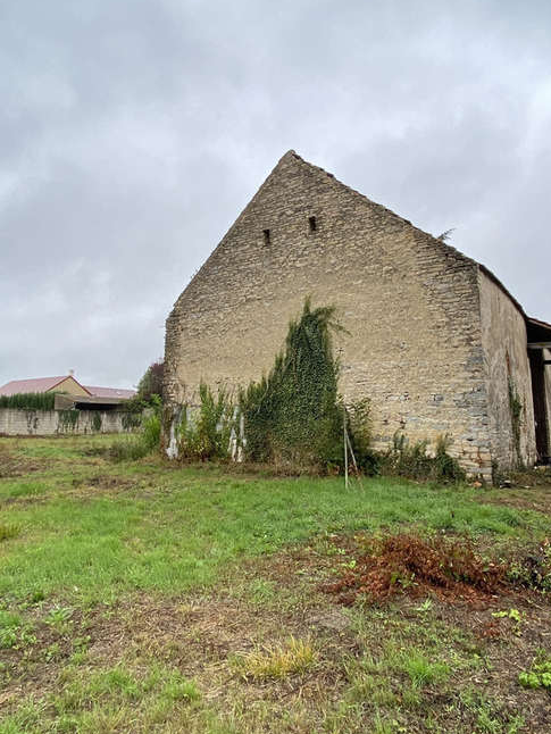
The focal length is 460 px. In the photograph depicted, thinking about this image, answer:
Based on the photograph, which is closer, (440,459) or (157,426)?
(440,459)

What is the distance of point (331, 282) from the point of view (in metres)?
12.2

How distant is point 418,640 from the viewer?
330 cm

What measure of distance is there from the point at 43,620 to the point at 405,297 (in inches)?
370

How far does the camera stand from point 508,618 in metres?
3.59

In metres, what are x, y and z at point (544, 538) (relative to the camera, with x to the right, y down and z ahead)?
(3.33, 2.11, 5.70)

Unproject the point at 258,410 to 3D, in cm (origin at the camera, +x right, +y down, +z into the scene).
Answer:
(-46, 122, 1318)

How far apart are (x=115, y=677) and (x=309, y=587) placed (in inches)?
73.0

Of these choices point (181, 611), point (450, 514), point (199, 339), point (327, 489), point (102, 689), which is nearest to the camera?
point (102, 689)

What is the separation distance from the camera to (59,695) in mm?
2869

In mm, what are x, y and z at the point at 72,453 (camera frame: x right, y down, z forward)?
(-7666, 3261, 18103)

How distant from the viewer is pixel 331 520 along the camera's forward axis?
680 centimetres

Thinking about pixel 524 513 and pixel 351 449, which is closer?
pixel 524 513

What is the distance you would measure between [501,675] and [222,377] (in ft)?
38.7

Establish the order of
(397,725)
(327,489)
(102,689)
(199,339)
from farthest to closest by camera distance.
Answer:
(199,339) > (327,489) > (102,689) > (397,725)

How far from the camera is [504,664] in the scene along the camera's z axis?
9.71ft

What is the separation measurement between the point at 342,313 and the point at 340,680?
9.75 m

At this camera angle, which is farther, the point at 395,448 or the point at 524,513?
the point at 395,448

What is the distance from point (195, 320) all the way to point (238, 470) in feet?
16.9

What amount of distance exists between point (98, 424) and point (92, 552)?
28250 millimetres

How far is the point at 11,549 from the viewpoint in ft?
19.1

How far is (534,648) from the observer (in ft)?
10.3

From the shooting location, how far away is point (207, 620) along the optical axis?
148 inches
